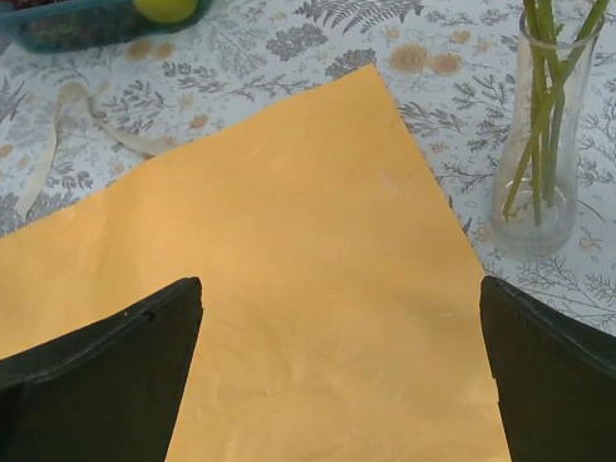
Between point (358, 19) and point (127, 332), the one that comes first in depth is point (127, 332).
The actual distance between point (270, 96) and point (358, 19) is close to 5.3 inches.
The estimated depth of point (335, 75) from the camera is 20.6 inches.
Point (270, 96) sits 21.3 inches from the camera.
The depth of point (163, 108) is 23.0 inches.
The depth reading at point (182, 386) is 5.3 inches.
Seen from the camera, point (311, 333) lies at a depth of 16.0 inches.
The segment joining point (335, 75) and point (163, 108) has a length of 8.2 inches.
